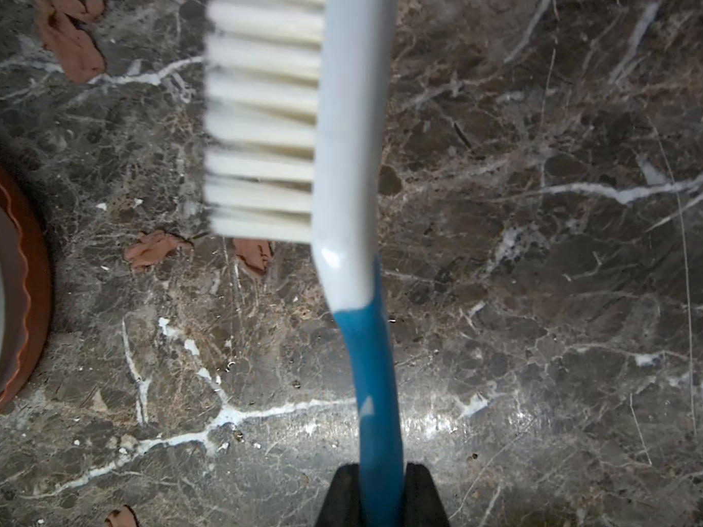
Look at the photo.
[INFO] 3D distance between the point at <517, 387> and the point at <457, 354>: 3.8 cm
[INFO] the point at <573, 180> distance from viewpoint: 18.3 cm
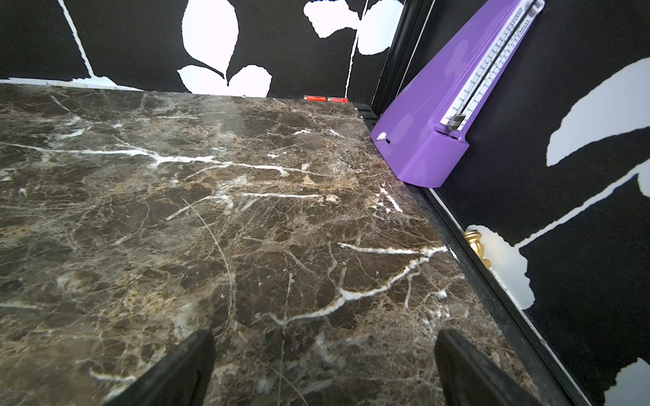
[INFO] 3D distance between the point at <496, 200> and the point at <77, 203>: 42.7 cm
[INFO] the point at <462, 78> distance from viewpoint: 24.2 cm
